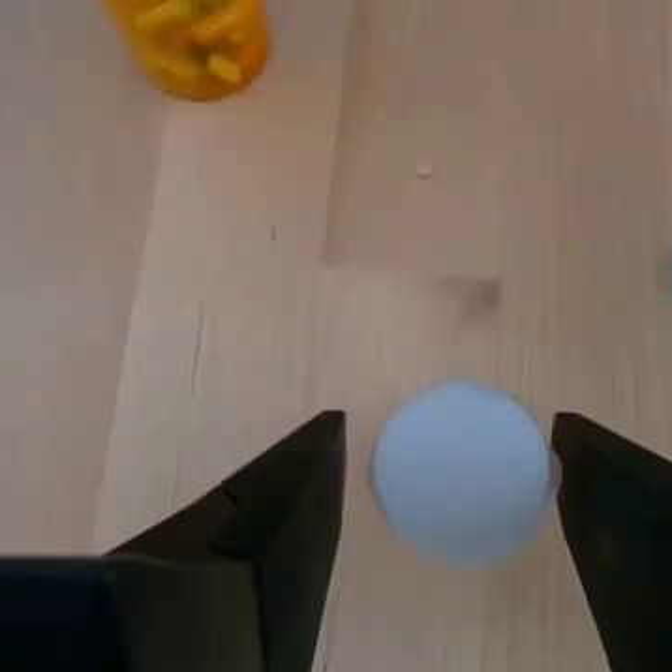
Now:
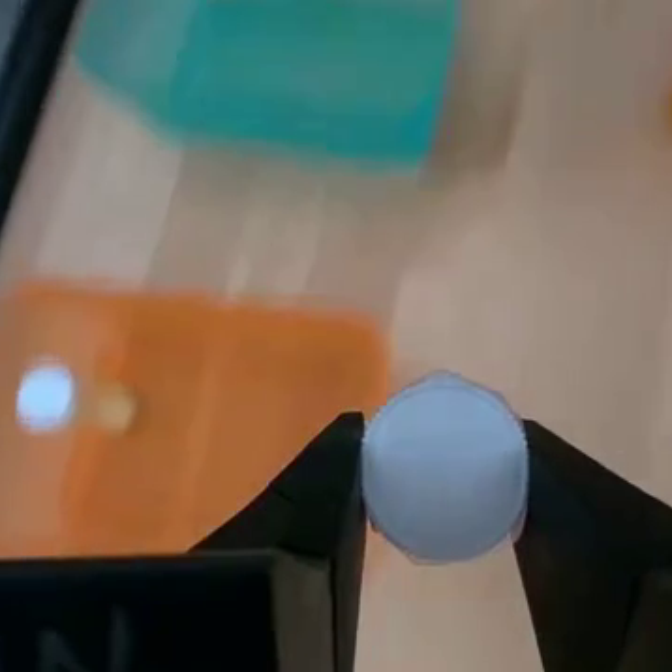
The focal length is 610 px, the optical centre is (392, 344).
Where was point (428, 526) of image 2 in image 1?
moved
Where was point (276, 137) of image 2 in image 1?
out of view
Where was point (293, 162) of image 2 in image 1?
out of view
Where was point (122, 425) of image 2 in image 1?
out of view
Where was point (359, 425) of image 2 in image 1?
on the gripper
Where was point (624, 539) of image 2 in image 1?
on the gripper
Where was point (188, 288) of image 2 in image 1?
out of view
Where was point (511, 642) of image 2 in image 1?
out of view
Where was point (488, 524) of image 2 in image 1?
moved
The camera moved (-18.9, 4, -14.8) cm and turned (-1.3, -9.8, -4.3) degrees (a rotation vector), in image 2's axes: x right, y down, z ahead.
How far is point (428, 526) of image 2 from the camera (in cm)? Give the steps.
In image 1: it moved, so can't triangulate
Depth by eye ≈ 8.7 cm
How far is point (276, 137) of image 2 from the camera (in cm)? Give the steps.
In image 1: out of view, so can't triangulate
Depth by eye ≈ 32.7 cm
